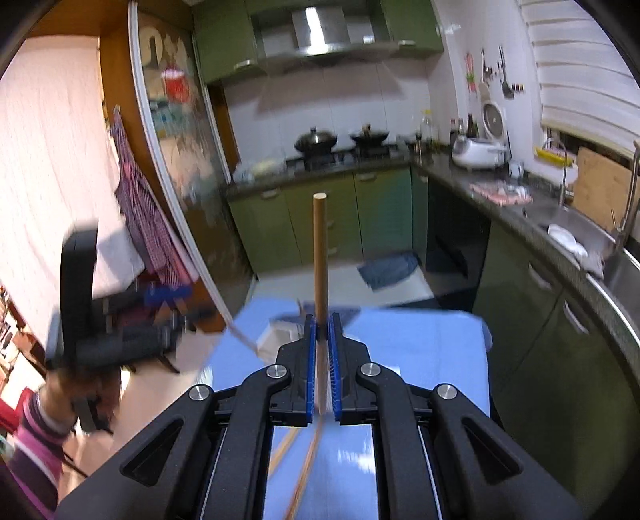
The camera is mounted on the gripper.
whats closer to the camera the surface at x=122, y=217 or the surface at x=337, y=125 surface at x=122, y=217
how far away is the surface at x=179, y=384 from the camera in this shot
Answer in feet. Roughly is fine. 4
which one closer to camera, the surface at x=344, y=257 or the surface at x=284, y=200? surface at x=284, y=200
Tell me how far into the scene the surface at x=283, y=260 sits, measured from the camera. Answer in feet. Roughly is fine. 6
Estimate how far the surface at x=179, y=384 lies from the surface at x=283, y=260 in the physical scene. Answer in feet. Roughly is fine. 4
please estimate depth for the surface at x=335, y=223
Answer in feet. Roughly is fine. 6
